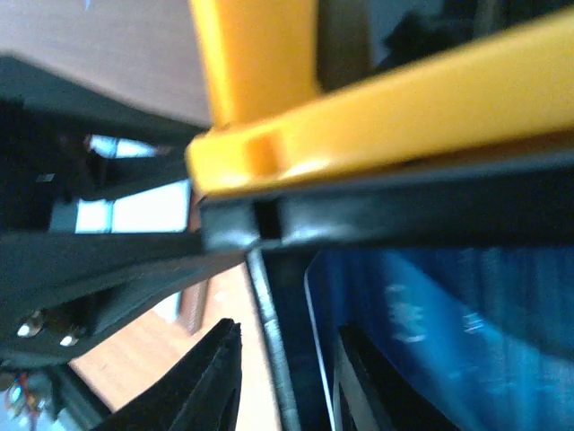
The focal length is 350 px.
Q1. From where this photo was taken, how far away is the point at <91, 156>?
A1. approximately 137 mm

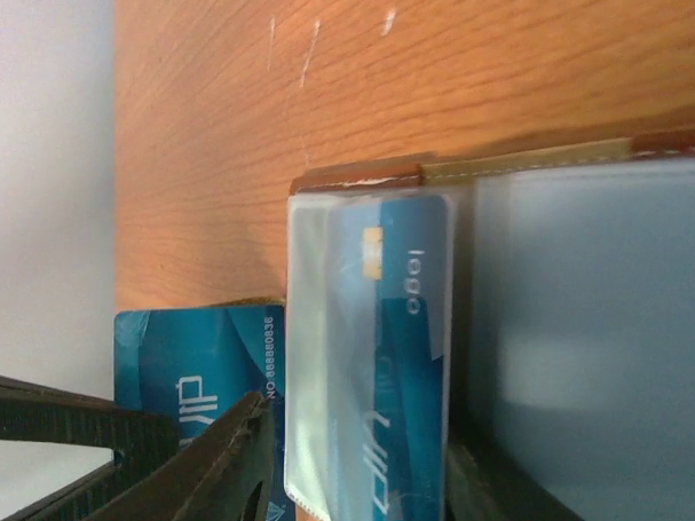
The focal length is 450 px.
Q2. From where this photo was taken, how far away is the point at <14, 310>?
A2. approximately 456 mm

